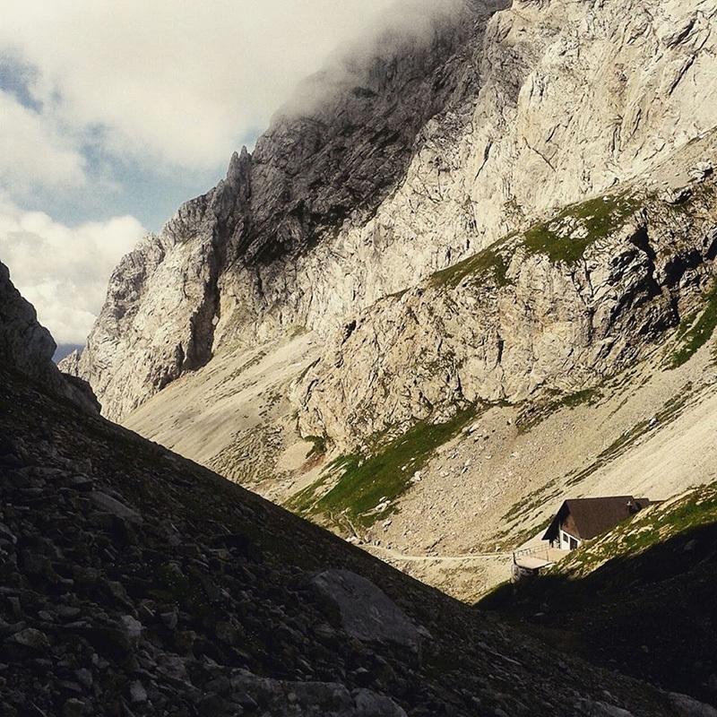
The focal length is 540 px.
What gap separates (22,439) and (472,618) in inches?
700

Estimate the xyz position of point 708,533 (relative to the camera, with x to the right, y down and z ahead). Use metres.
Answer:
(23.73, 11.88, 36.50)

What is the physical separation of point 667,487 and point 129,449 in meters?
55.5

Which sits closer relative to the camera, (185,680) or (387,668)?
(185,680)

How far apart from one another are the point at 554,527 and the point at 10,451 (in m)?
60.2

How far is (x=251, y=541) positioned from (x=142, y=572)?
5985 millimetres

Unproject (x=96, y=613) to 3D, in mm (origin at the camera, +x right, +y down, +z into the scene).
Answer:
(-3965, 3856, 8141)

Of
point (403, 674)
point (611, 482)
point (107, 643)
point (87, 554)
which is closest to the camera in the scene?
point (107, 643)

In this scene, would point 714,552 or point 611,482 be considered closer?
point 714,552

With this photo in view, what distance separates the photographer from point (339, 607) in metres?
12.9

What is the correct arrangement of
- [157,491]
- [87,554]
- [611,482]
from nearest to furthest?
[87,554]
[157,491]
[611,482]

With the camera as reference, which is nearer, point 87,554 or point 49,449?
point 87,554

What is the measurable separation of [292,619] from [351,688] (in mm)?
1951

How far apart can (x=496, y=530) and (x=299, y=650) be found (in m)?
74.2

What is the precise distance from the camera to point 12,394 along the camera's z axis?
20.9m

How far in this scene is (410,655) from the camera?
41.7 feet

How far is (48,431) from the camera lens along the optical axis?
18141 millimetres

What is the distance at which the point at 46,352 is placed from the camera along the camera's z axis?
44406 millimetres

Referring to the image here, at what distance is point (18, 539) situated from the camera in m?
9.29

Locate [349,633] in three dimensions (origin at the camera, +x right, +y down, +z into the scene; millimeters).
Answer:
(-212, 6176, 12102)

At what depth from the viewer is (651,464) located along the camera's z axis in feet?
215

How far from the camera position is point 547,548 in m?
62.0

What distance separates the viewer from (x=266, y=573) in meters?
13.4
